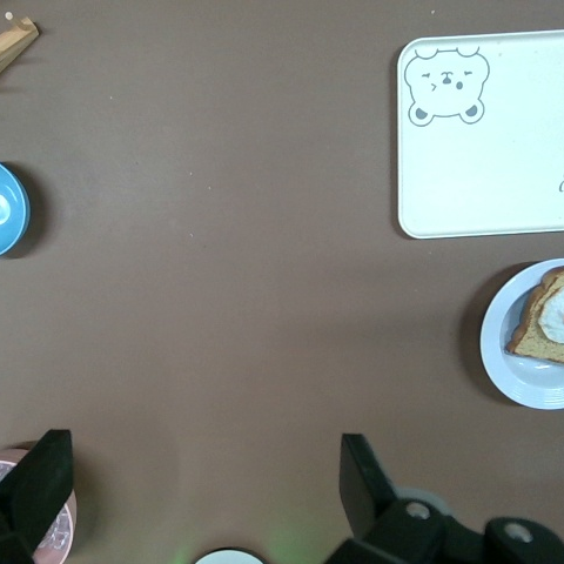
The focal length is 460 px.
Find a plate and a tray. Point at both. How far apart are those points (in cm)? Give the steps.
Plate: pixel (542, 384), depth ≈ 65.7 cm
Tray: pixel (503, 114), depth ≈ 62.3 cm
Difference in the image plane ≈ 38.8 cm
Depth difference = 65.7 - 62.3 = 3.4 cm
Distance = sqrt(difference in the image plane^2 + depth difference^2) = sqrt(38.8^2 + 3.4^2) = 38.9 cm
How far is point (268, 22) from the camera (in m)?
0.608
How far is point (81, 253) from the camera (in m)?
0.653
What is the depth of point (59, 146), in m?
0.631
